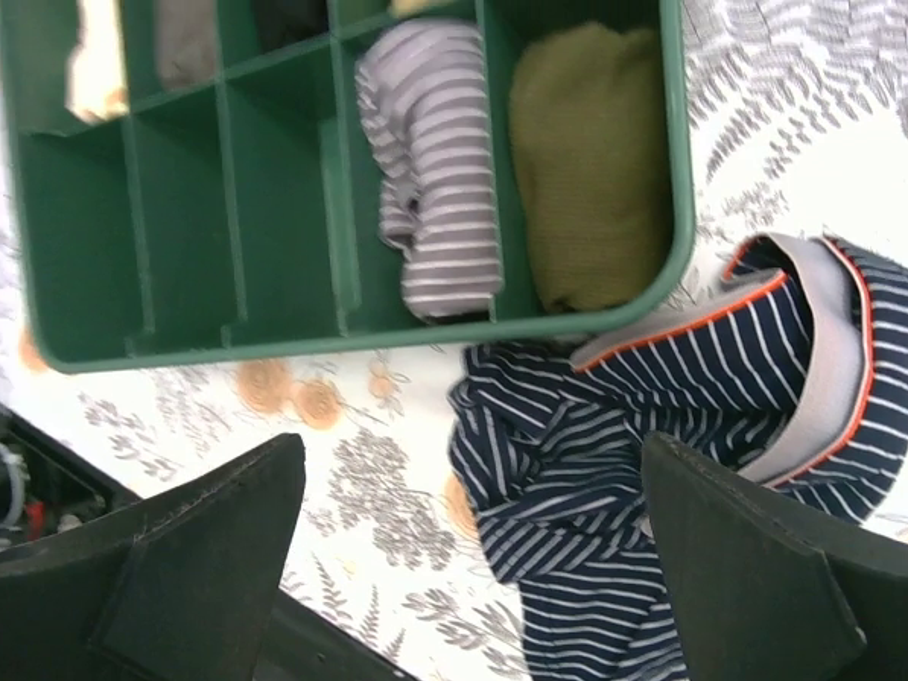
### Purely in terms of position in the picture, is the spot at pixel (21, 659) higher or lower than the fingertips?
lower

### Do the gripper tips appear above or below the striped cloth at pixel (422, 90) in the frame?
below

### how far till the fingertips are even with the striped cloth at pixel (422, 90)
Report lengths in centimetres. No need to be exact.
~13 centimetres

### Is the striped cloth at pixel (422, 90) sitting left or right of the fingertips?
left

